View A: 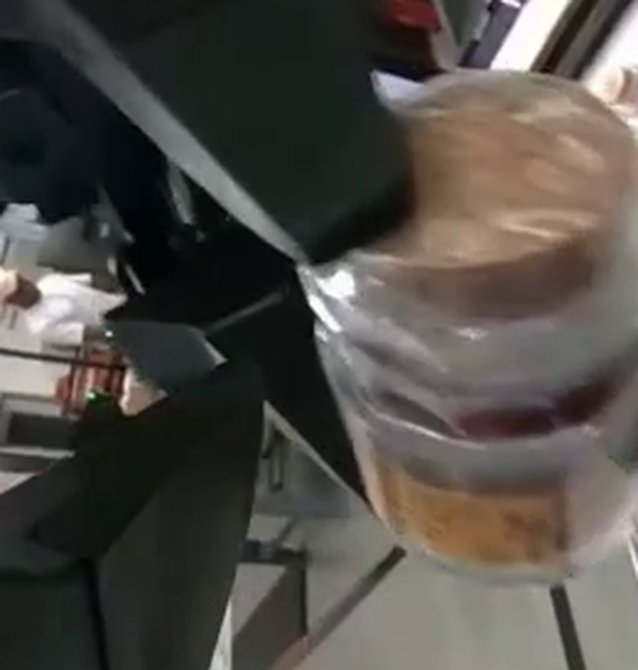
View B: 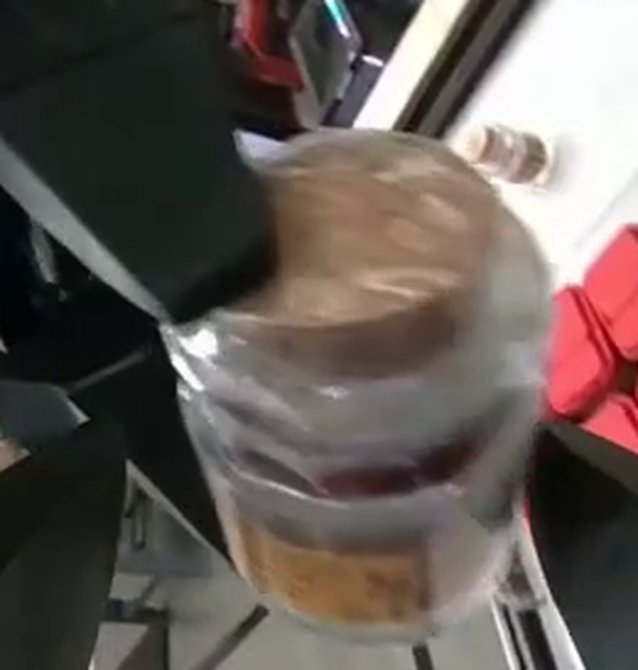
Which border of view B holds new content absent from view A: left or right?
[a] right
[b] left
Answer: [a]
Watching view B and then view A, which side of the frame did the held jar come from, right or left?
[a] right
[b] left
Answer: [b]
